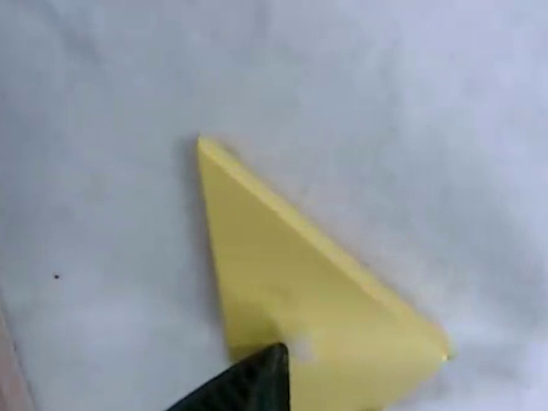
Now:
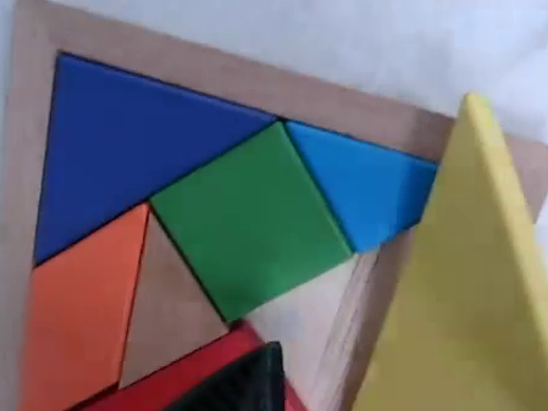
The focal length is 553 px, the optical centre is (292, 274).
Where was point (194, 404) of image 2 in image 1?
on the gripper
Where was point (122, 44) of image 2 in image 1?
out of view
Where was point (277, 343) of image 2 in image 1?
moved
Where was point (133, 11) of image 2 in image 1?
out of view
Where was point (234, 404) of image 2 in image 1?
on the gripper
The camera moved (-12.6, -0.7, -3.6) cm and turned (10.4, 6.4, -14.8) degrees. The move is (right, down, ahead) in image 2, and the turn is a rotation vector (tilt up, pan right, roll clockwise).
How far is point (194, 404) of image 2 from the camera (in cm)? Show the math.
Same point in image 1: it moves with the camera, so can't triangulate
Depth by eye ~ 10.6 cm
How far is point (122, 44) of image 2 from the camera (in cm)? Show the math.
Same point in image 1: out of view, so can't triangulate
Depth by eye ~ 13.1 cm
